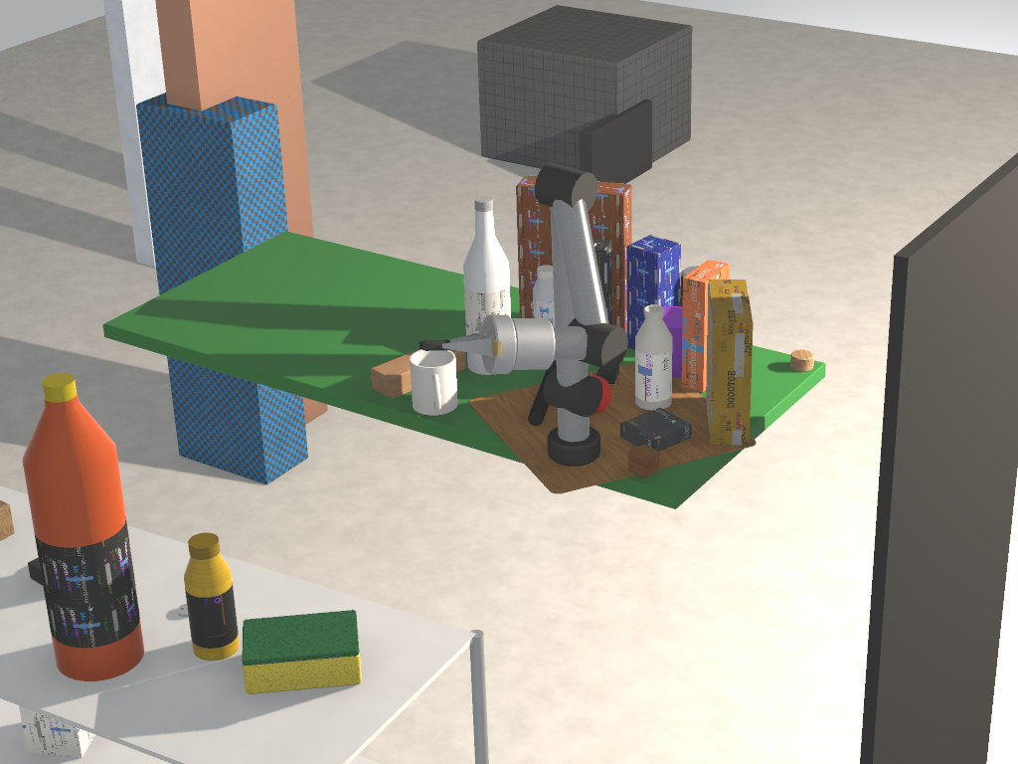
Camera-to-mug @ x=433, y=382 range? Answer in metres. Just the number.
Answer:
3.00
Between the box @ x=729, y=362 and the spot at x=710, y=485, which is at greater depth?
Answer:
spot at x=710, y=485
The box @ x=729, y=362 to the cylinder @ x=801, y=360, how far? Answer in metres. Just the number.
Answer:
0.32
